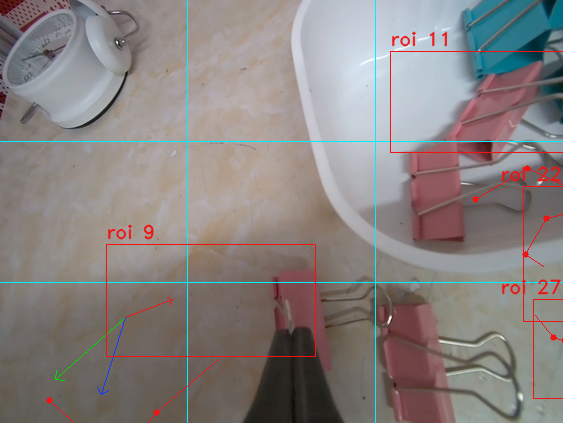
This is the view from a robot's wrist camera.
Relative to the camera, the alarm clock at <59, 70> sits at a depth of 23.8 cm.
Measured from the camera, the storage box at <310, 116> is 10.9 cm away.
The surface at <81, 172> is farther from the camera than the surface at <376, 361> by 13.6 cm.
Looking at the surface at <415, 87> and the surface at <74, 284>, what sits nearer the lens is the surface at <415, 87>.
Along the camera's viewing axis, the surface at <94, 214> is 24.3 cm out.
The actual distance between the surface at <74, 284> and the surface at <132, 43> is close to 26.9 cm.
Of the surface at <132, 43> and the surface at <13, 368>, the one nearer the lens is the surface at <13, 368>.
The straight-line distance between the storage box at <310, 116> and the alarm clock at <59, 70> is 27.9 cm.
